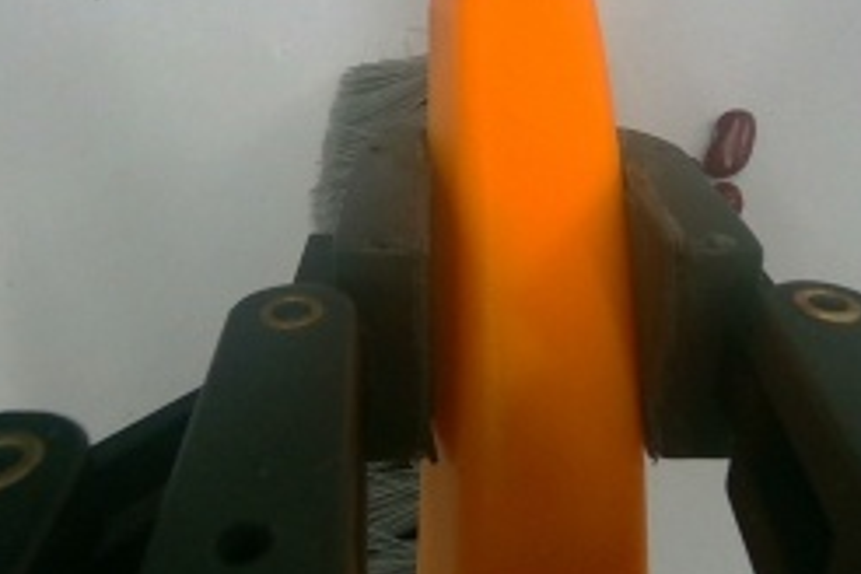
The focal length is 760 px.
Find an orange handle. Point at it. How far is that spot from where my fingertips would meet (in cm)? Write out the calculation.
Where the fingertips would meet: pixel (516, 261), depth ≈ 11.2 cm
Orange handle: pixel (530, 134), depth ≈ 9.3 cm
Forward = object depth - fingertip depth = 9.3 - 11.2 = -1.9 cm
Right of the fingertips ≈ 0.0 cm
Down from the fingertips ≈ -1.7 cm
Total distance = sqrt(forward^2 + right^2 + down^2) = sqrt((-1.9)^2 + 0.0^2 + (-1.7)^2) = 2.5 cm
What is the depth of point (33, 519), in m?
0.055
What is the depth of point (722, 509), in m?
0.135
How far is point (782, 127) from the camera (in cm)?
15.9
